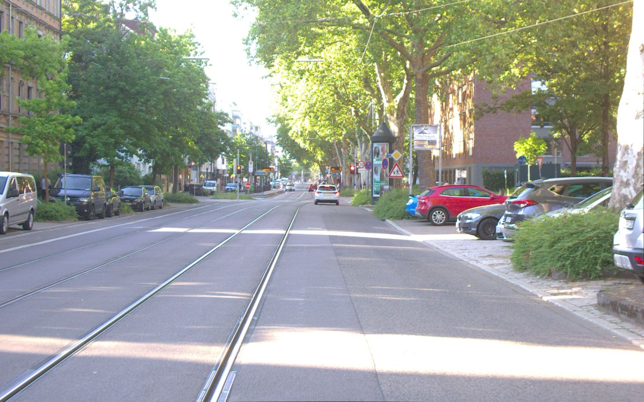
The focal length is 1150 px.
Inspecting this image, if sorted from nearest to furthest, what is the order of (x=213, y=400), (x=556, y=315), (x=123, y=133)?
(x=213, y=400) → (x=556, y=315) → (x=123, y=133)

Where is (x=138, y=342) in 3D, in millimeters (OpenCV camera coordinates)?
(-1733, 1381, 10968)

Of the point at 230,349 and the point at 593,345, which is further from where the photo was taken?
the point at 593,345

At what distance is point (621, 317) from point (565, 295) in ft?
10.0

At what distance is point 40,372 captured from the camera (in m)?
9.17

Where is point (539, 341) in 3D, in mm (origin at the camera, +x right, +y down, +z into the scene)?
(2215, 1445, 11569)

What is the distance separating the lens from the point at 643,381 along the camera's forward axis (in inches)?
370

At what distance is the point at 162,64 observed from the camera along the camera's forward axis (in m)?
62.4

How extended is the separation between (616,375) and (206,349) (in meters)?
3.62

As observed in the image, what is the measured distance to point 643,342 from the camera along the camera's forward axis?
38.1 ft

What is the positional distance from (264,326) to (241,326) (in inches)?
10.0

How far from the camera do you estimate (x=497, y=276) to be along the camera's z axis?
20185mm

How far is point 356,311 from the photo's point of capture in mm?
13706

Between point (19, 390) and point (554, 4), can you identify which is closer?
point (19, 390)

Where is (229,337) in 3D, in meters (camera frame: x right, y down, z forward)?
(-0.89, 1.39, 11.41)

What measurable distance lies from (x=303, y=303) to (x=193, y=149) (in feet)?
214

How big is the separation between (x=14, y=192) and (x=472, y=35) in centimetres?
1939

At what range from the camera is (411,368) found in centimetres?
959

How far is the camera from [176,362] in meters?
9.69

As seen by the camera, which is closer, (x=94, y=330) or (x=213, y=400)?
(x=213, y=400)

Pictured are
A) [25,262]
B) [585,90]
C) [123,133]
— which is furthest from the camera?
[123,133]

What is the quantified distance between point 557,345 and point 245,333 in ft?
10.2

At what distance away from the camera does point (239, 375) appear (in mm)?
9182
